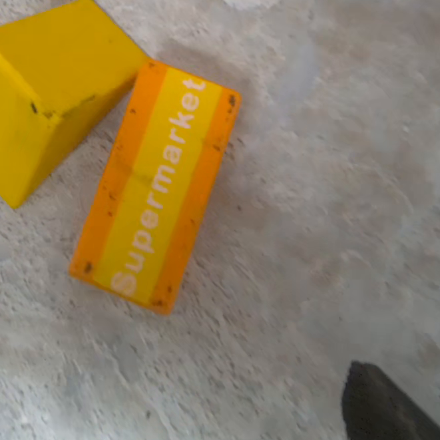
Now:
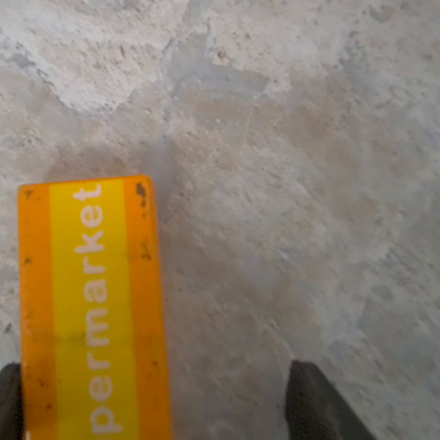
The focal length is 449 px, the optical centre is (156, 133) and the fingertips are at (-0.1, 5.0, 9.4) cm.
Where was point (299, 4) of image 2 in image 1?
out of view
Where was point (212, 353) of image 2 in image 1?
[345, 200]
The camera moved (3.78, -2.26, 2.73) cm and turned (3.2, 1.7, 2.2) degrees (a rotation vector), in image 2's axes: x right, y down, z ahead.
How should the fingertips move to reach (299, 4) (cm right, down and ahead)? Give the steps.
In image 1: out of view, so can't triangulate
Estimated depth ≈ 11.0 cm
Right of the camera ≈ 3.5 cm
Down from the camera ≈ -3.0 cm
Offset = (right, down, depth) - fingertips = (3.5, -3.0, 11.0) - (-0.1, 5.0, 9.4) = (3.6, -8.0, 1.6) cm
Between the fingers? no
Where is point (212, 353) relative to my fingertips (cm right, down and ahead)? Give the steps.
In image 1: (345, 200)
Lens distortion: small
Corrected for the turn = (345, 200) rotated by (-3.2, -1.7, -2.2) degrees = (334, 218)
Parallax in y = 218 - 353 = -135 px
Pixels from centre = 218 - 133 = 85 px
Depth = (focal length * move down - pixels from centre * move ahead) / parallax = (449 * (-2.26) - 85 * 2.73) / (-135) = (-1014.74 - 232.05) / (-135) = -1246.79 / (-135) = 9.2 cm
Right of the camera ≈ 1.2 cm
Down from the camera ≈ 4.2 cm
Offset = (right, down, depth) - fingertips = (1.2, 4.2, 9.2) - (-0.1, 5.0, 9.4) = (1.3, -0.8, -0.2) cm
Between the fingers? yes
